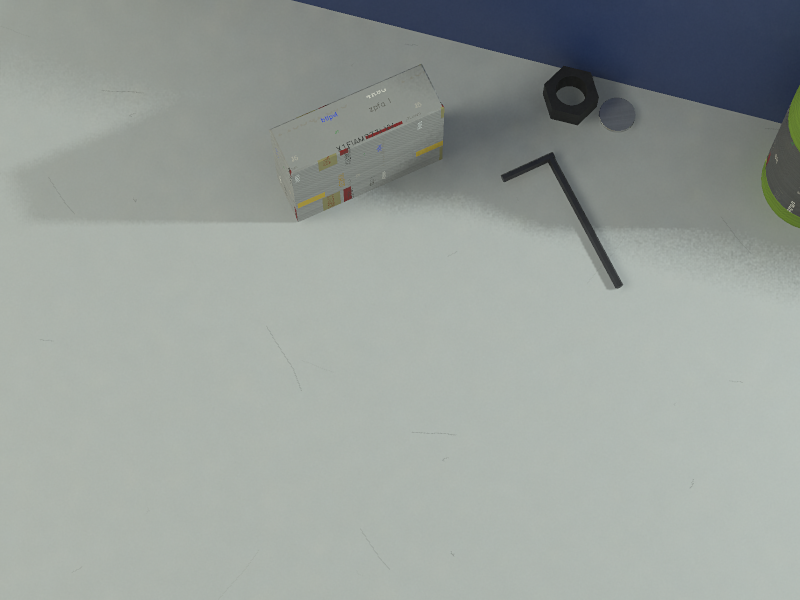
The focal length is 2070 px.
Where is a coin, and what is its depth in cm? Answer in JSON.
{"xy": [617, 115], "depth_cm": 109.8}
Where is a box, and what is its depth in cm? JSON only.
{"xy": [359, 142], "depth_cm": 102.0}
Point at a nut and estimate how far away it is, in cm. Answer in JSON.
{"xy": [575, 81], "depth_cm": 109.8}
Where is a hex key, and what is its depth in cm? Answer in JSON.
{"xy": [574, 205], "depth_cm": 108.1}
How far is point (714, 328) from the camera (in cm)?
106.5
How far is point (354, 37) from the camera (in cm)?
111.4
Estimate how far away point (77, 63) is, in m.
1.111
